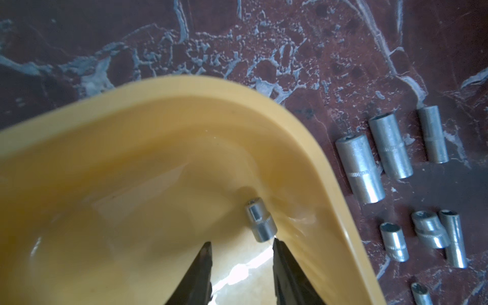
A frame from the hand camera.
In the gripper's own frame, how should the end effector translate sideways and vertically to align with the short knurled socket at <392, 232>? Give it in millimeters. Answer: right: 116 mm / down: 25 mm
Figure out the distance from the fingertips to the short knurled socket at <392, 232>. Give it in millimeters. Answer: 123 mm
